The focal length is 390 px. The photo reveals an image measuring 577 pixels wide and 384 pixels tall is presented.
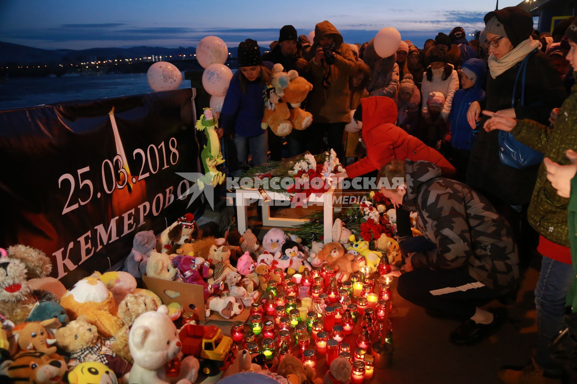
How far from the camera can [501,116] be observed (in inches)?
82.2

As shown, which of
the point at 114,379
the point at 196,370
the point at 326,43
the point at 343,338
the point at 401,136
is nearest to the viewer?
the point at 114,379

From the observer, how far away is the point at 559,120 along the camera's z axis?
1701mm

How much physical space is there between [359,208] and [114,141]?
218cm

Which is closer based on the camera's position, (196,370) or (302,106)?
(196,370)

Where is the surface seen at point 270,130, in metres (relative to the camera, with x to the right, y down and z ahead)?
(-0.23, -0.80, 5.09)

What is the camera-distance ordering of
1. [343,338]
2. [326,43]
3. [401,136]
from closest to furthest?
[343,338] → [401,136] → [326,43]

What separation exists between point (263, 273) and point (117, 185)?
1.28 meters

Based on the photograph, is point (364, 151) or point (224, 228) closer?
point (224, 228)

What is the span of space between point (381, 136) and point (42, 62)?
21.6ft

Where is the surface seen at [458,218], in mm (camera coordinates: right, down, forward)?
(958, 150, 2227)

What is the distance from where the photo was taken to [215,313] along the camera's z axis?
8.94 feet

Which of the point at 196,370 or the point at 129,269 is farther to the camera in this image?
the point at 129,269

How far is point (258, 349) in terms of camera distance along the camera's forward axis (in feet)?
7.55

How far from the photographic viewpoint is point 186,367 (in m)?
1.97

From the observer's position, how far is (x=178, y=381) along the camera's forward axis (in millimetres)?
1872

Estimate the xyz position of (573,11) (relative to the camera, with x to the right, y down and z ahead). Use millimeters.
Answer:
(8491, -5379, 11750)

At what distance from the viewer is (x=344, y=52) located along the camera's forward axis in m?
4.45

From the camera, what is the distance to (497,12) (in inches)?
93.7

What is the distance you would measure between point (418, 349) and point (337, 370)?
71cm

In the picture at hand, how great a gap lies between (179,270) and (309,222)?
4.51ft

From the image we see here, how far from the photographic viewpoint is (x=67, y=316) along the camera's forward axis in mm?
1967

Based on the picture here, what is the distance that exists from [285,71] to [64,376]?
356cm
